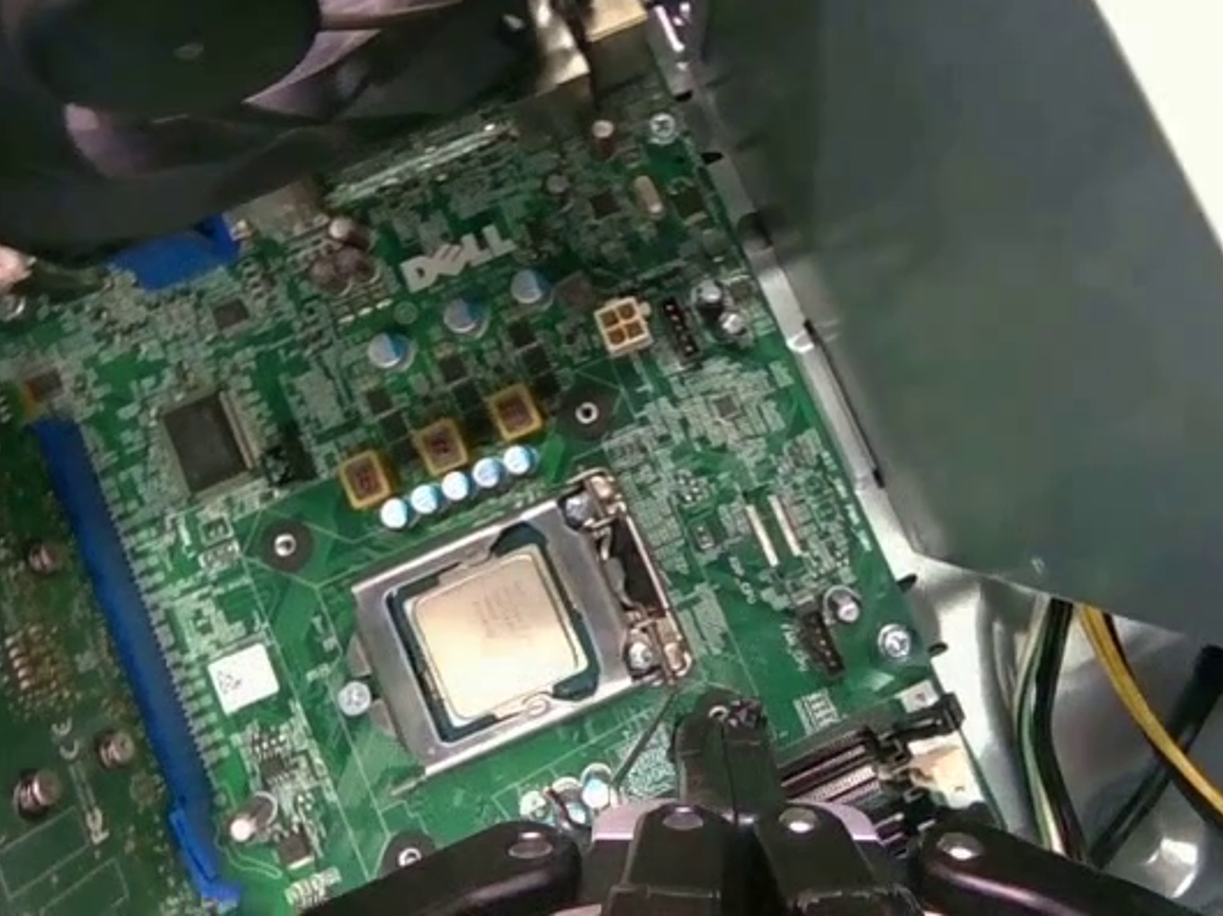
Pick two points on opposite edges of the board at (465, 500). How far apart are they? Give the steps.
True size ≈ 15.9 cm
Edge pixels: (156, 633), (794, 360)
Size in pixels = √((794 - 156)² + (633 - 360)²) = 694 px
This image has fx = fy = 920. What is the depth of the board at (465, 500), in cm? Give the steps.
Distance = focal length · true size / size in pixels = 920 · 15.9 / 694 = 21.1 cm
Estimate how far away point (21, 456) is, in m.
0.190
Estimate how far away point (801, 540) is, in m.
0.212
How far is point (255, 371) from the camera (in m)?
0.213
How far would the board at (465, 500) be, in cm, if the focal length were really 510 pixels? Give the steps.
Distance = focal length · true size / size in pixels = 510 · 15.9 / 694 = 11.7 cm
